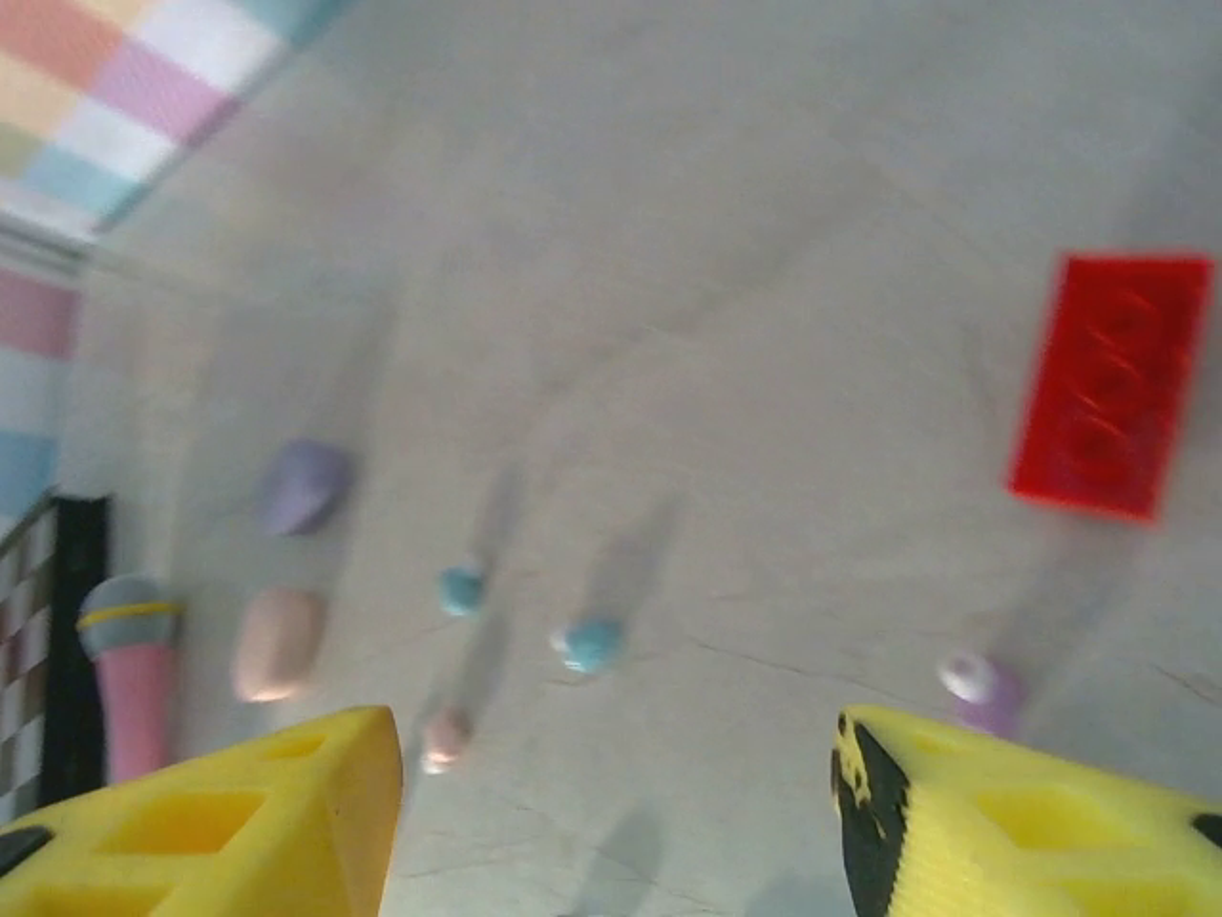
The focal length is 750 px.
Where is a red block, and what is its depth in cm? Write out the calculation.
Position in the image: (1127, 325)
Edge pixels: (1079, 509), (1142, 259)
Span in pixels = √((1142 - 1079)² + (509 - 259)²) = 258 px
Real span ≈ 6.3 cm
Distance = focal length × real span / span in pixels = 750 × 6.3 / 258 = 18.3 cm
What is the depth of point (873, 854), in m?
0.080
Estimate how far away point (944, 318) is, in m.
0.231
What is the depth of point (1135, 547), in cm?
19.0
